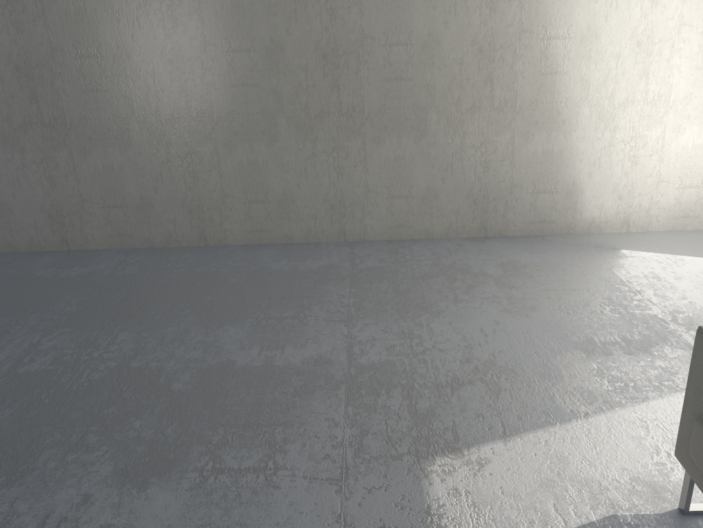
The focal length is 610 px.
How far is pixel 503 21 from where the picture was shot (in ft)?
12.6

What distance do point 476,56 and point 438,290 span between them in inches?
61.8

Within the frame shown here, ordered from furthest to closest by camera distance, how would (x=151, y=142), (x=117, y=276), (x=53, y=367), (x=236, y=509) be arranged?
(x=151, y=142) > (x=117, y=276) > (x=53, y=367) > (x=236, y=509)

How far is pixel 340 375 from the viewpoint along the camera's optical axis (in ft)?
8.68

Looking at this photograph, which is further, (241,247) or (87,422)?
(241,247)

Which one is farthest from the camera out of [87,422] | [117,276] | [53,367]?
[117,276]

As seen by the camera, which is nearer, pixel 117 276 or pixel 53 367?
pixel 53 367

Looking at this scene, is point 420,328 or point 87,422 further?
point 420,328

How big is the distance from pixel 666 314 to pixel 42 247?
406 centimetres

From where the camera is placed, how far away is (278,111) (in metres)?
4.04

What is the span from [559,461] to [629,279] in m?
1.80

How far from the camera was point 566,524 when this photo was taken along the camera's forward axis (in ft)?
5.92

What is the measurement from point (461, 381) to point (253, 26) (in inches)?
103

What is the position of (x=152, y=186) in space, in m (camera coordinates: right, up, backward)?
(-1.38, 0.54, -4.23)

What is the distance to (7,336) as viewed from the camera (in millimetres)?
3123

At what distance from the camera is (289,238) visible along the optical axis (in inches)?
171

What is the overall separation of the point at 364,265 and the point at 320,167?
0.78 meters

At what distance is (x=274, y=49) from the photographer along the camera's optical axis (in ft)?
12.8

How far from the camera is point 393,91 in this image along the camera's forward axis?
3987 mm

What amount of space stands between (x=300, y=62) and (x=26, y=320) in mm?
2241

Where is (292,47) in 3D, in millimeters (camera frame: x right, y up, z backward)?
(-380, 1382, -3897)

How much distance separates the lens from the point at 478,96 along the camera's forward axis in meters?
3.99

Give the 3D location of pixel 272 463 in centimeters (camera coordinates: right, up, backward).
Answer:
(-27, -69, -212)
